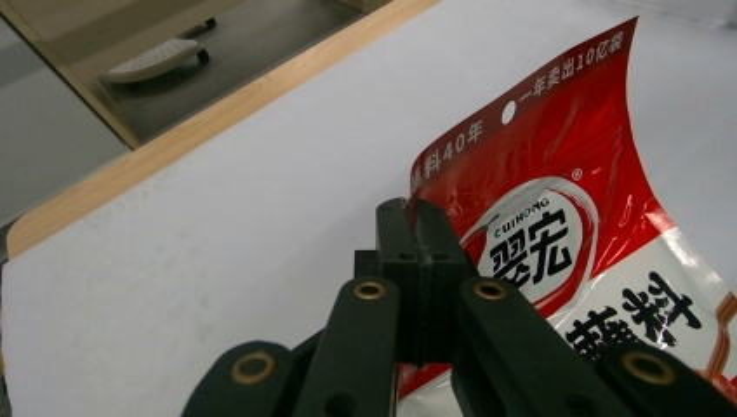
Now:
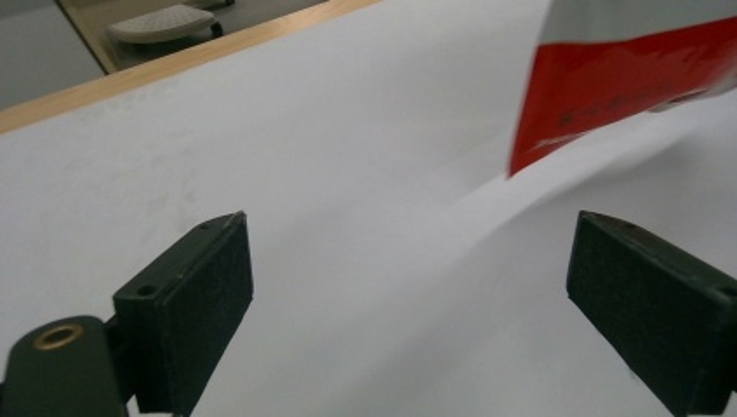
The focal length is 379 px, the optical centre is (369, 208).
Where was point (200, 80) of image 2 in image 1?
[196, 167]
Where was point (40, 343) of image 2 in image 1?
on the gripper
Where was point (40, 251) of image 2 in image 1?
[79, 375]
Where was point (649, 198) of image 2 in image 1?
hidden
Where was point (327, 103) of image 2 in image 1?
[318, 180]
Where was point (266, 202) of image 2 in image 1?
[275, 300]
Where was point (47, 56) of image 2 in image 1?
[47, 116]
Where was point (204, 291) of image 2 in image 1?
on the gripper
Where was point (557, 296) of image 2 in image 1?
hidden
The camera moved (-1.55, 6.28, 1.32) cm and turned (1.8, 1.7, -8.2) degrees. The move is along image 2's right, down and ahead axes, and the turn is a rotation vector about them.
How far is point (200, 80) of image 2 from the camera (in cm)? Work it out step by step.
Match in image 1: (196, 167)
Lens distortion: small
Corrected for the turn = (196, 167) rotated by (-1.8, -1.7, 8.2) degrees = (190, 153)
Shift in y = 153 − 80 = 73 px
Pixels from centre = 153 − 208 = -55 px
Depth = (focal length × move down − pixels from centre × move ahead) / shift = (379 × 6.28 − (-55) × 1.32) / 73 = (2380.12 − (-72.6)) / 73 = 2452.72 / 73 = 33.6 cm
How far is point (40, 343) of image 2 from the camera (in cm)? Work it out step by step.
Match in image 1: it moves with the camera, so can't triangulate
Depth ≈ 5.9 cm
